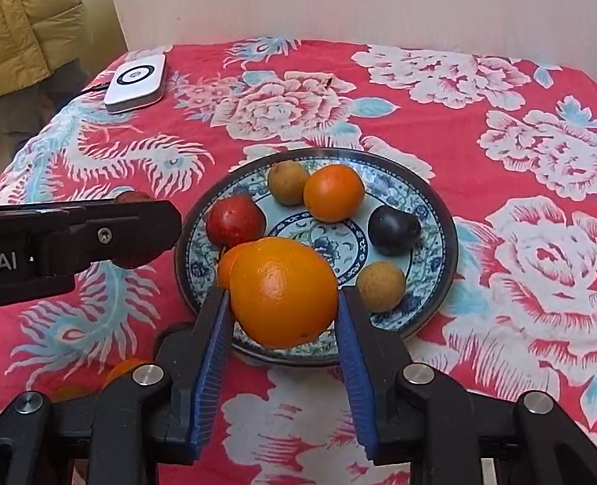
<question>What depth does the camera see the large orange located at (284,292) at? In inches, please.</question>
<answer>4.3</answer>
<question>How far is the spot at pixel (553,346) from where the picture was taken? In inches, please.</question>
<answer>6.5</answer>
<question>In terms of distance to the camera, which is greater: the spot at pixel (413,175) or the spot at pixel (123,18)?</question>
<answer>spot at pixel (123,18)</answer>
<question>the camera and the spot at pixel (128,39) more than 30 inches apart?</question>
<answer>no</answer>
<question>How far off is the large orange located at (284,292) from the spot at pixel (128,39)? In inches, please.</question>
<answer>18.5</answer>
